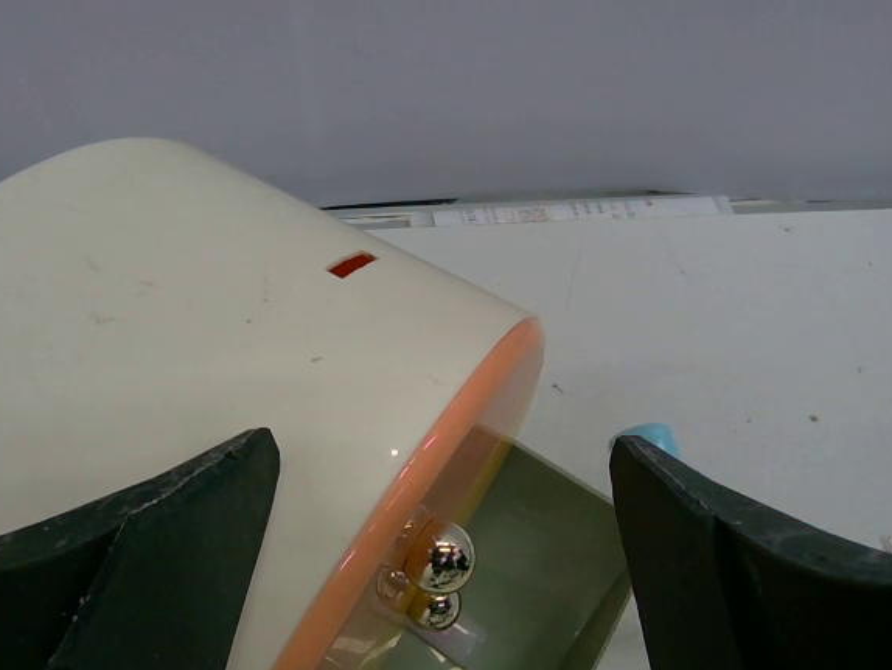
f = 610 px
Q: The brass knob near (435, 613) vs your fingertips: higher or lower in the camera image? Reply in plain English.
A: The brass knob near (435, 613) is lower in the camera image.
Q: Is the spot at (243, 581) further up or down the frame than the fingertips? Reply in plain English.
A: The spot at (243, 581) is further down in the frame.
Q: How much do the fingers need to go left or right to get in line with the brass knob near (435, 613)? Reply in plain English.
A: It's 6 mm to the left.
